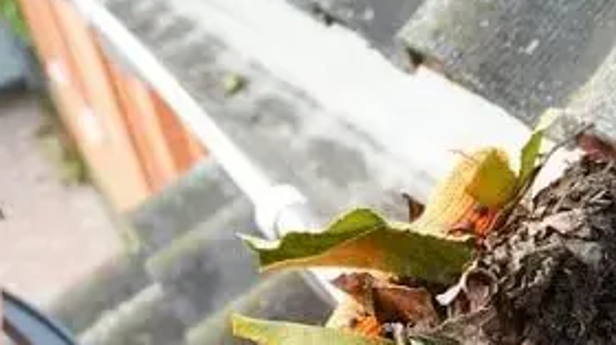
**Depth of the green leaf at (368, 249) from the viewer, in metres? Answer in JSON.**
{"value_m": 0.569}

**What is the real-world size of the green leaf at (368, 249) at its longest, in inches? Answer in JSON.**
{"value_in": 2.6}

